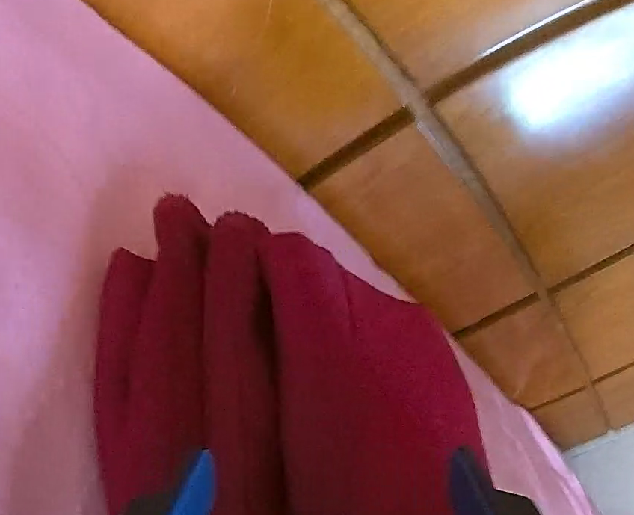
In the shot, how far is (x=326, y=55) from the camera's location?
1.440 ft

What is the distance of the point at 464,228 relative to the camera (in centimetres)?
59.9

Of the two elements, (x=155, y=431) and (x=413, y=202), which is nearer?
(x=155, y=431)

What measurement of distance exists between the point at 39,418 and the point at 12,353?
31 mm

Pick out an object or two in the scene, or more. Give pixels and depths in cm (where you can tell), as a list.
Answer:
- glossy wooden panelled wall (558,66): 44.1 cm
- dark red garment (311,484)

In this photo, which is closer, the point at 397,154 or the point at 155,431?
the point at 155,431

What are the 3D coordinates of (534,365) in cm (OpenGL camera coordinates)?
(43.0, -20.1, -81.4)

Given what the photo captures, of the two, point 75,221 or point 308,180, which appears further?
point 308,180

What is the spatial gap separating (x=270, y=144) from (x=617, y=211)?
1.610ft

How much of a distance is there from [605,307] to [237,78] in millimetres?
691

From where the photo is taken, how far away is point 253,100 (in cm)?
46.3

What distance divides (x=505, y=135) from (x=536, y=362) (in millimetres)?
506

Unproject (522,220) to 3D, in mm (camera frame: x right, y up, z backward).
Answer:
(280, 59, -589)

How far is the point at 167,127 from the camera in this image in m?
0.34

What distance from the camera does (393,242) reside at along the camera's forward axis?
0.61 meters

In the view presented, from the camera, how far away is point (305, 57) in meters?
0.44

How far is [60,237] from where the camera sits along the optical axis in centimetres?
21.4

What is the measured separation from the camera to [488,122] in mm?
498
